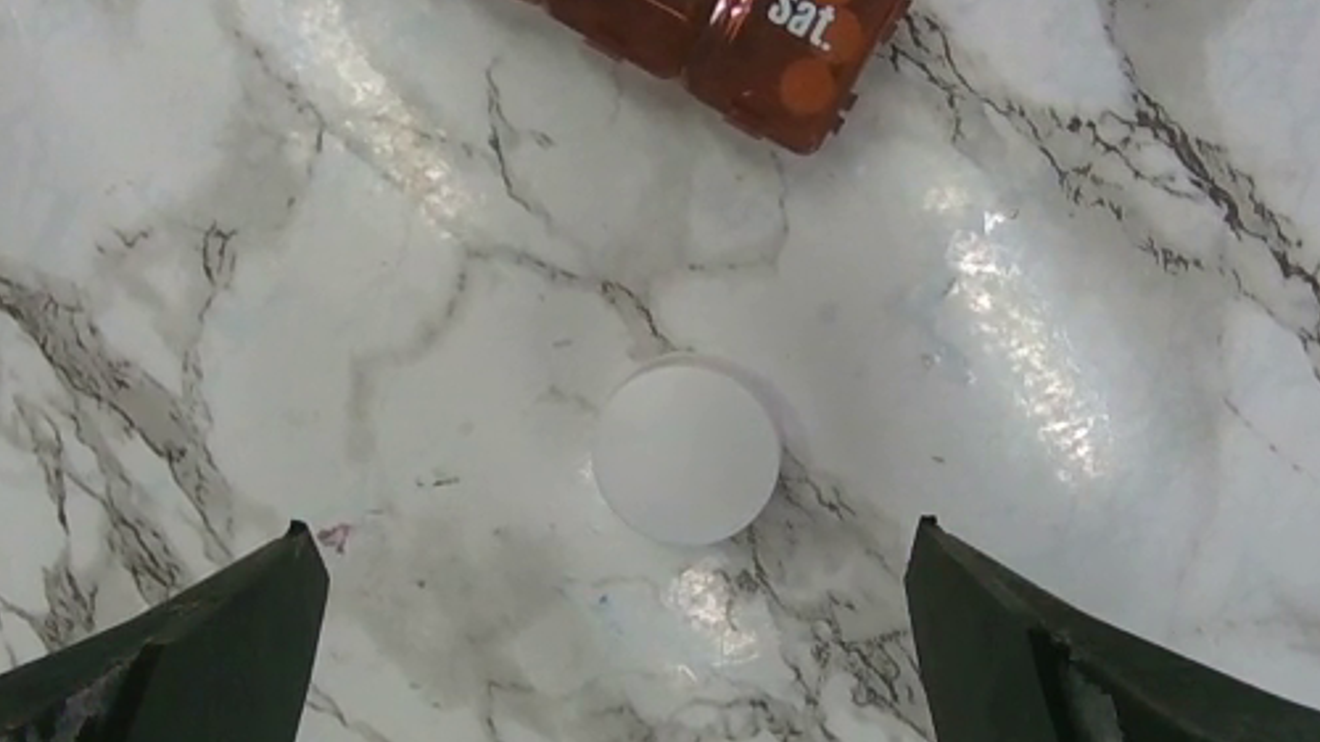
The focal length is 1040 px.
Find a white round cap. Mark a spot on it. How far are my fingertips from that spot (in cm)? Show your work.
Where the fingertips would meet: pixel (611, 562), depth ~ 14.9 cm
White round cap: pixel (685, 444), depth ~ 21.4 cm
Ahead = object depth - fingertip depth = 21.4 - 14.9 = 6.5 cm
Right of the fingertips ~ 1.2 cm
Down from the fingertips ~ -1.6 cm
Straight-line distance = sqrt(ahead**2 + right**2 + down**2) = sqrt(6.5**2 + 1.2**2 + (-1.6)**2) = 6.8 cm
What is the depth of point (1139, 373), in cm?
20.8
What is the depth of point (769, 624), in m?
0.232
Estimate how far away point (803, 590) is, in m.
0.229
